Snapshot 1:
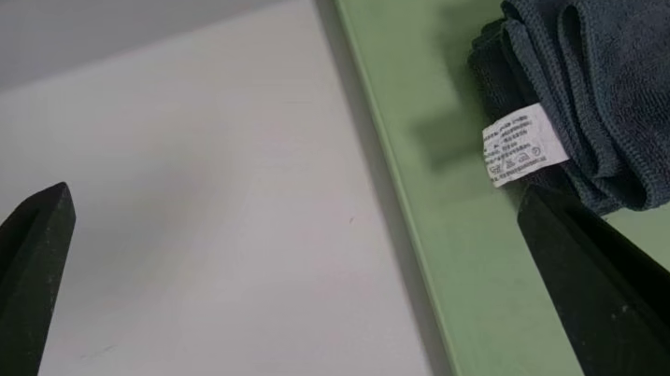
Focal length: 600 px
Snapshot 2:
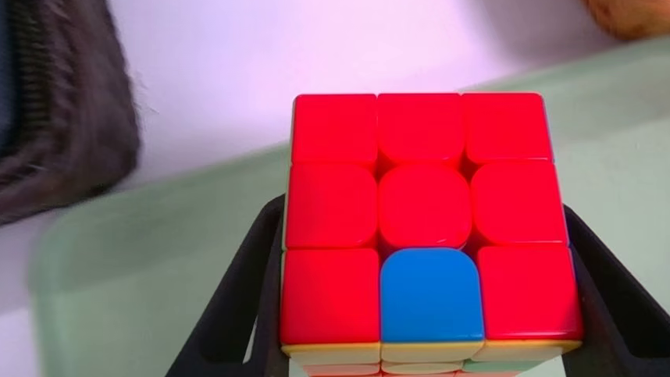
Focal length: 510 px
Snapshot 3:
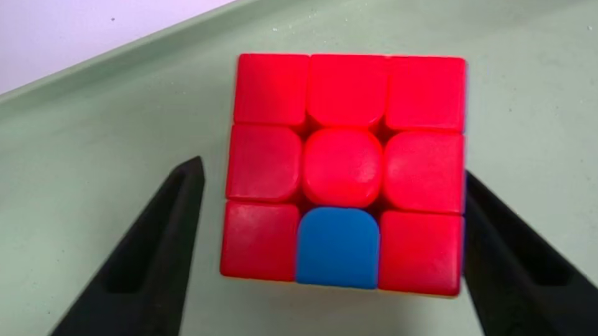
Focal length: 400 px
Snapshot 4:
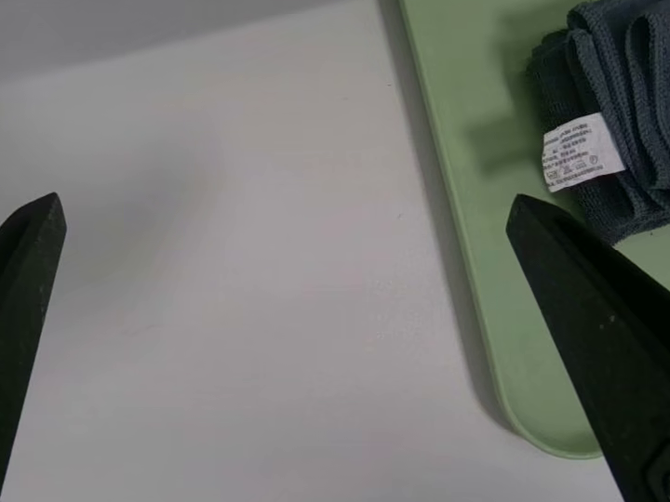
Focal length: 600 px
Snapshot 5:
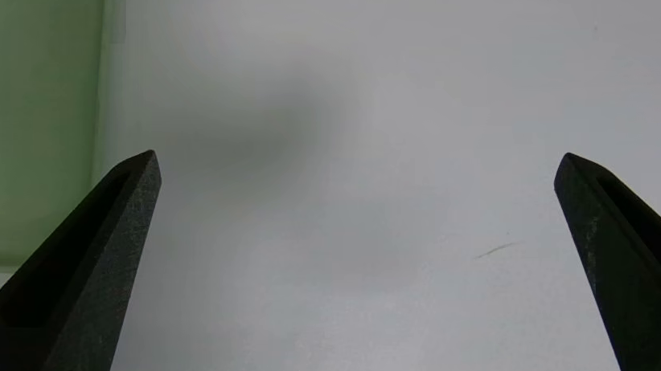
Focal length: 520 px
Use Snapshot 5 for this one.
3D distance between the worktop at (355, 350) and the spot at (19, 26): 22 cm.
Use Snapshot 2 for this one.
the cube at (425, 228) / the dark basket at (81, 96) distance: 15 cm.
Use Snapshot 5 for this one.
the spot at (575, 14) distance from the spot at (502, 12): 4 cm.
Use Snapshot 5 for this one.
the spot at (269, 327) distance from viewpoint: 25 cm.
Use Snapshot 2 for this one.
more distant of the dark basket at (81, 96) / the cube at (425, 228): The dark basket.
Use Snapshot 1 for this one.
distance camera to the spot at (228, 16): 28 cm.
